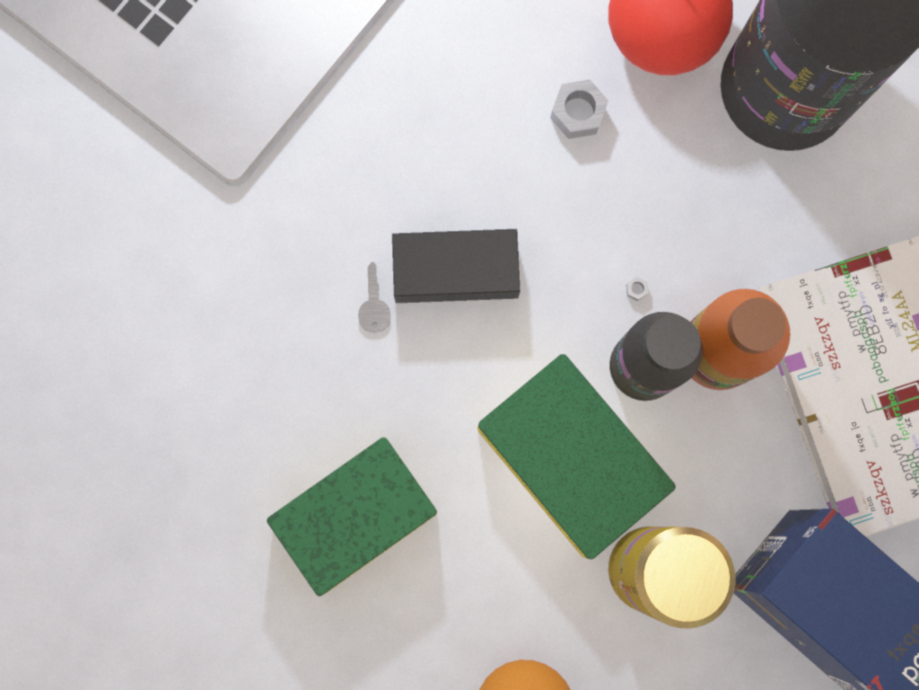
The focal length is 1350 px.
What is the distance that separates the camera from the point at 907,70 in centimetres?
88.7

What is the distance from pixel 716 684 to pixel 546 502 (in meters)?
0.16

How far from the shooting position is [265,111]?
2.848ft

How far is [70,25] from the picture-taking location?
87.5cm

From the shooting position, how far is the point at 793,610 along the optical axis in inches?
29.22

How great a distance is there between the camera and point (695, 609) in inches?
27.89

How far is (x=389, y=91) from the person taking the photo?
2.896ft

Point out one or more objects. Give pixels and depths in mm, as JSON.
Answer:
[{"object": "bottle", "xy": [656, 356], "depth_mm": 747}, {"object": "key", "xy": [373, 305], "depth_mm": 861}]

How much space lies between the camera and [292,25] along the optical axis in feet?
2.87

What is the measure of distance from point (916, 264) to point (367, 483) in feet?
1.21

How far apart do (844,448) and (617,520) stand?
0.15 m

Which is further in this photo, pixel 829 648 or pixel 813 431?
pixel 813 431

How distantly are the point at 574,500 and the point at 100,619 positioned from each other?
30.2cm

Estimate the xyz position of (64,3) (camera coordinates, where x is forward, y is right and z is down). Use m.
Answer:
(0.877, -0.257, -0.222)

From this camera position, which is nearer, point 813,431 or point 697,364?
point 697,364

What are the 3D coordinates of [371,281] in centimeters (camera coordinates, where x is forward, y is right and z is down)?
(86.3, -5.6, -4.0)

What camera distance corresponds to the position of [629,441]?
818 millimetres
